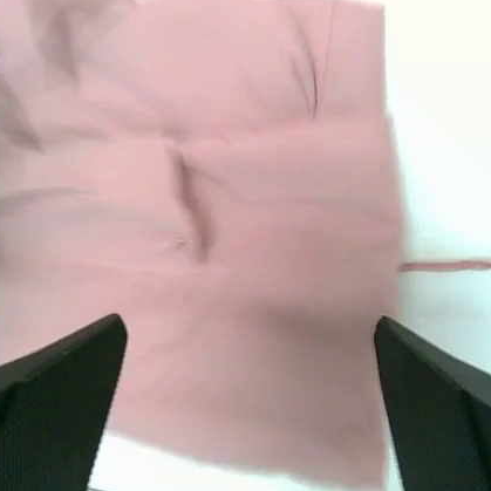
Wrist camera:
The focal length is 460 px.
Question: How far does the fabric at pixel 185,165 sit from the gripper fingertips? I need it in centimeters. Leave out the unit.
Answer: 17.9

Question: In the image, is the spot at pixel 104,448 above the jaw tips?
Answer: no

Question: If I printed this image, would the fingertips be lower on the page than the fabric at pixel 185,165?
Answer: yes

